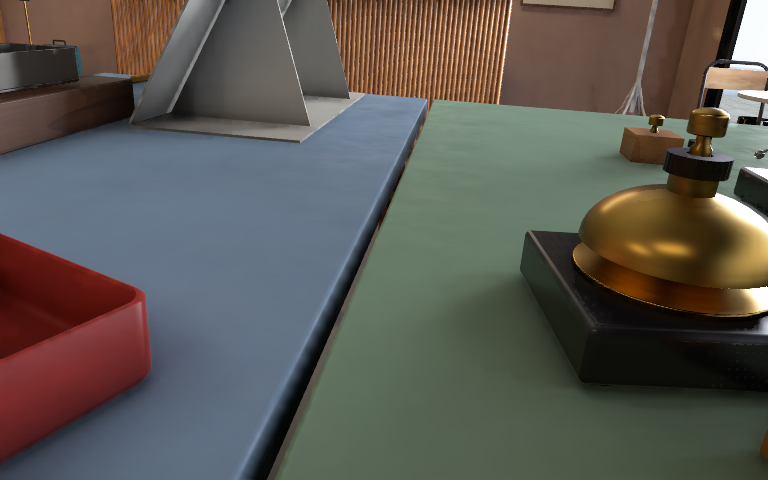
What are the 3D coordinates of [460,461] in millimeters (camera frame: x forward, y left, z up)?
(190, -25, -72)

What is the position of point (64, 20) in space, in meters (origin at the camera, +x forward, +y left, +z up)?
(6.608, 3.629, 2.493)

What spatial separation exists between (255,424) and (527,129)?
664mm

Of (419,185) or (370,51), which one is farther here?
(370,51)

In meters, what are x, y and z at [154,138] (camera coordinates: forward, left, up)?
(0.597, 0.235, 0.104)

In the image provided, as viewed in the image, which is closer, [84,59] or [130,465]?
[130,465]

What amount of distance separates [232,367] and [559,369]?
0.440 feet

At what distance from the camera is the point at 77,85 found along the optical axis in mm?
608

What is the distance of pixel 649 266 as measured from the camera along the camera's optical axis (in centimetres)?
23.5

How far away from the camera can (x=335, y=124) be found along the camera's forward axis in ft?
2.399

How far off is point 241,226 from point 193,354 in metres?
0.151

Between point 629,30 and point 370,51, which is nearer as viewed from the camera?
point 370,51

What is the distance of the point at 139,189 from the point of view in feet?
1.430

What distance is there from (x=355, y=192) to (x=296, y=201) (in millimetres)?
53

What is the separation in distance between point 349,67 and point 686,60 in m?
3.671

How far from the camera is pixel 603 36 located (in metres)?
5.923

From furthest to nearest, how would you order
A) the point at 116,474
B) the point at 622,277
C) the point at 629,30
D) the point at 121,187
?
the point at 629,30 > the point at 121,187 > the point at 622,277 > the point at 116,474

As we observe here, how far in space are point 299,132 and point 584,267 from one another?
1.482 feet

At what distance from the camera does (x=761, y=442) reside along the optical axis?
0.208 metres

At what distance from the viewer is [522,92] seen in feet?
20.407

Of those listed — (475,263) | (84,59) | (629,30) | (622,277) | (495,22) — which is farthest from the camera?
(84,59)

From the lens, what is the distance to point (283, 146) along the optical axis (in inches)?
23.58

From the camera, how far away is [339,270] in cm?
32.4
